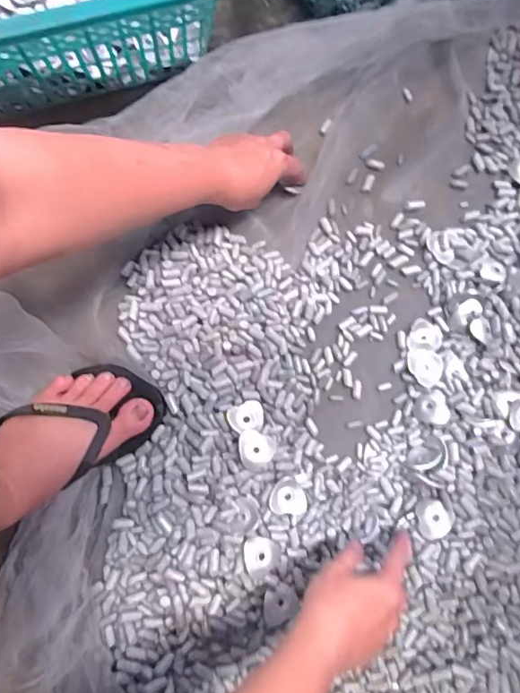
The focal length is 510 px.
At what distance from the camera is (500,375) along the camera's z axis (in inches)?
20.12

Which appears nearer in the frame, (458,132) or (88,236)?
(88,236)

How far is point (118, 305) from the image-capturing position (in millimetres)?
529

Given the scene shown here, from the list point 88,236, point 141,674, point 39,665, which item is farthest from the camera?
point 141,674

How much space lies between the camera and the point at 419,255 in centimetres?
55.3

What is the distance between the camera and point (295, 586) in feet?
1.599

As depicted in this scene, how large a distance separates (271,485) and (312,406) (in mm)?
93

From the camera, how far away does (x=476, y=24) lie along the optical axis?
1.719 ft

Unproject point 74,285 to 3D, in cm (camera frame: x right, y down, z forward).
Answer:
(-18.9, -6.3, 52.5)

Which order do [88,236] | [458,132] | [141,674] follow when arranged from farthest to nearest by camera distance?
1. [458,132]
2. [141,674]
3. [88,236]

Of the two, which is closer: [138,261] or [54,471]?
[54,471]

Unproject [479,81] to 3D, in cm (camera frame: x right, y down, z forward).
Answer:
(25.6, -30.9, 58.6)

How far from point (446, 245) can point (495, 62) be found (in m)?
0.233

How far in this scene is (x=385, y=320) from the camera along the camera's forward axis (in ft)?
1.776

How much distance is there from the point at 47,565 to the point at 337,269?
40.1cm

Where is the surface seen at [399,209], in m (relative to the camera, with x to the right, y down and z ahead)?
(0.156, -0.153, 0.565)

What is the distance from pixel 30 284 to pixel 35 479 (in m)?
0.195

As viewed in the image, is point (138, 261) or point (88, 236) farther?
point (138, 261)

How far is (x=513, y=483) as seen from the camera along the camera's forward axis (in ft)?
1.637

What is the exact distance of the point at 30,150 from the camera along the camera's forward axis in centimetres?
29.4

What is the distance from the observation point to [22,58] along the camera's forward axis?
46.3cm

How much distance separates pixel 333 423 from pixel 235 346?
0.130 m

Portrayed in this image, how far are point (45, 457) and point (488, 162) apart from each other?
55.7cm
